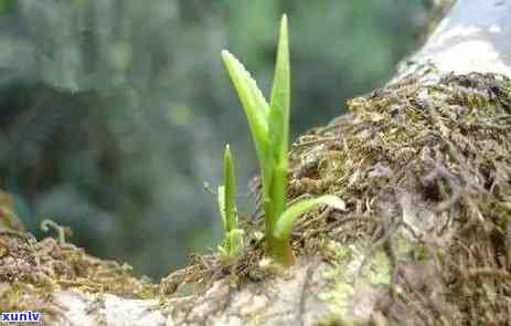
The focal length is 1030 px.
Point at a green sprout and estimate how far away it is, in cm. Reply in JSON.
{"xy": [273, 148], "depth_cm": 26.2}
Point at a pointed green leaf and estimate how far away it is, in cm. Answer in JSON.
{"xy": [249, 102], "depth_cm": 26.5}
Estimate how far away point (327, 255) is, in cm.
26.4
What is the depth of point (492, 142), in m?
0.300
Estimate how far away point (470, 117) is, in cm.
31.1
